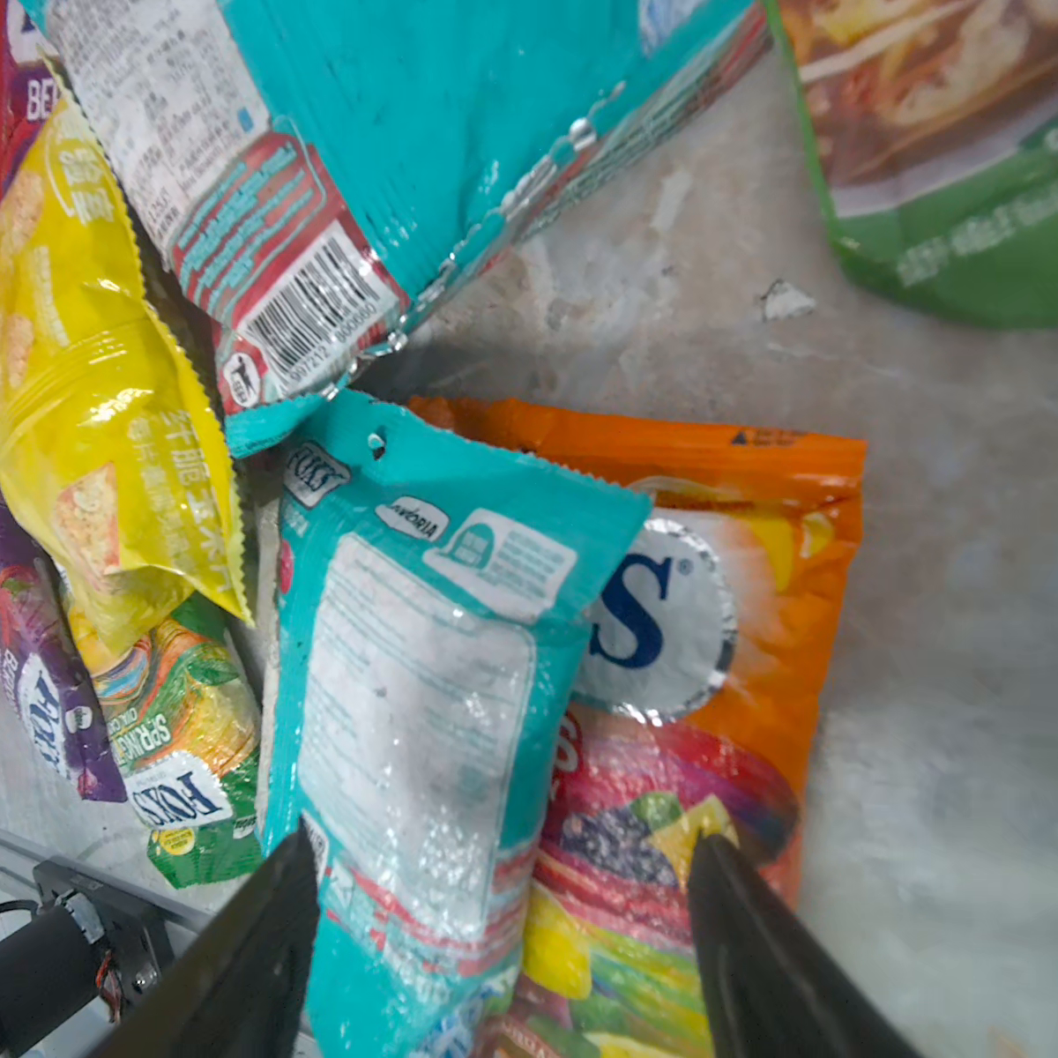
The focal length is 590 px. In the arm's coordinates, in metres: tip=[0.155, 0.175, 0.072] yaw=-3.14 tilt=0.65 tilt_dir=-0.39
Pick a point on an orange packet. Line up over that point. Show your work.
Orange packet: pixel (694, 714)
Where the gripper would land: (531, 831)
Offset right in the picture: about 0.020 m
Offset up in the picture: about 0.016 m
Picture right, in the arm's axes = (cos(yaw), sin(yaw)) = (cos(-3.14), sin(-3.14)) = (-1.000, -0.002)
Picture up, in the arm's axes = (-sin(yaw), cos(yaw)) = (0.002, -1.000)
Move = offset right * picture right + offset up * picture up = 0.020 * (-1.000, -0.002) + 0.016 * (0.002, -1.000) = (-0.020, -0.016) m
New position = tip + move = (0.155, 0.175) + (-0.020, -0.016) = (0.135, 0.159) m
Distance to move = sqrt((-0.020)^2 + (-0.016)^2) = 0.026 m
Lined up already (within 0.02 m)? 0.026 >= 0.02, so no
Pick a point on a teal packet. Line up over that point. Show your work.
Teal packet: pixel (453, 548)
Where the gripper would land: (531, 831)
Offset right in the picture: about -0.021 m
Offset up in the picture: about 0.043 m
Picture right, in the arm's axes = (cos(yaw), sin(yaw)) = (cos(-3.14), sin(-3.14)) = (-1.000, -0.002)
Picture up, in the arm's axes = (-sin(yaw), cos(yaw)) = (0.002, -1.000)
Move = offset right * picture right + offset up * picture up = -0.021 * (-1.000, -0.002) + 0.043 * (0.002, -1.000) = (0.021, -0.043) m
New position = tip + move = (0.155, 0.175) + (0.021, -0.043) = (0.176, 0.132) m
Distance to move = sqrt(0.021^2 + (-0.043)^2) = 0.048 m
Lined up already (within 0.02 m)? 0.048 >= 0.02, so no
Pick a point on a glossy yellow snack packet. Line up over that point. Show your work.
Glossy yellow snack packet: pixel (100, 428)
Where the gripper would land: (531, 831)
Offset right in the picture: about -0.124 m
Offset up in the picture: about 0.059 m
Picture right, in the arm's axes = (cos(yaw), sin(yaw)) = (cos(-3.14), sin(-3.14)) = (-1.000, -0.002)
Picture up, in the arm's axes = (-sin(yaw), cos(yaw)) = (0.002, -1.000)
Move = offset right * picture right + offset up * picture up = -0.124 * (-1.000, -0.002) + 0.059 * (0.002, -1.000) = (0.124, -0.059) m
New position = tip + move = (0.155, 0.175) + (0.124, -0.059) = (0.279, 0.116) m
Distance to move = sqrt(0.124^2 + (-0.059)^2) = 0.137 m
Lined up already (within 0.02 m)? 0.137 >= 0.02, so no
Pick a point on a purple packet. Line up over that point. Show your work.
Purple packet: pixel (6, 563)
Where the gripper would land: (531, 831)
Offset right in the picture: about -0.288 m
Offset up in the picture: about -0.007 m, ignoring height (the point only appears above the landing spot because of the viewpoint)
Picture right, in the arm's axes = (cos(yaw), sin(yaw)) = (cos(-3.14), sin(-3.14)) = (-1.000, -0.002)
Picture up, in the arm's axes = (-sin(yaw), cos(yaw)) = (0.002, -1.000)
Move = offset right * picture right + offset up * picture up = -0.288 * (-1.000, -0.002) + (-0.007) * (0.002, -1.000) = (0.288, 0.008) m
New position = tip + move = (0.155, 0.175) + (0.288, 0.008) = (0.443, 0.183) m
Distance to move = sqrt(0.288^2 + 0.008^2) = 0.288 m
Lined up already (within 0.02 m)? 0.288 >= 0.02, so no
